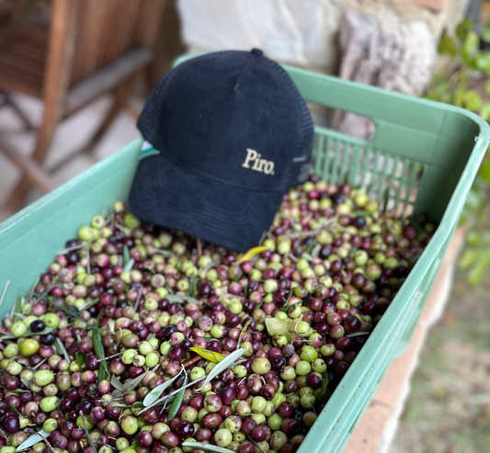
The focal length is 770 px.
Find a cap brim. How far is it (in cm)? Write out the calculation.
Pixel: (200, 205)
Opposite edges: (132, 183), (268, 225)
Span in pixels = √((268 − 132)² + (225 − 183)²) = 142 px
Real span ≈ 15.0 cm
Distance = focal length × real span / span in pixels = 770 × 15.0 / 142 = 81.3 cm
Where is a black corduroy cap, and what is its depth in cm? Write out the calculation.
Pixel: (222, 148)
Opposite edges: (183, 231), (264, 56)
Span in pixels = √((264 − 183)² + (231 − 56)²) = 193 px
Real span ≈ 20.2 cm
Distance = focal length × real span / span in pixels = 770 × 20.2 / 193 = 80.6 cm
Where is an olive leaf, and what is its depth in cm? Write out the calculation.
Pixel: (99, 352)
Opposite edges: (96, 324), (103, 379)
Span in pixels = √((103 − 96)² + (379 − 324)²) = 55 px
Real span ≈ 5.4 cm
Distance = focal length × real span / span in pixels = 770 × 5.4 / 55 = 75.6 cm
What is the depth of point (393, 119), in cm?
87.0
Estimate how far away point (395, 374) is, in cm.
90.8
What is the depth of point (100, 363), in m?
0.73
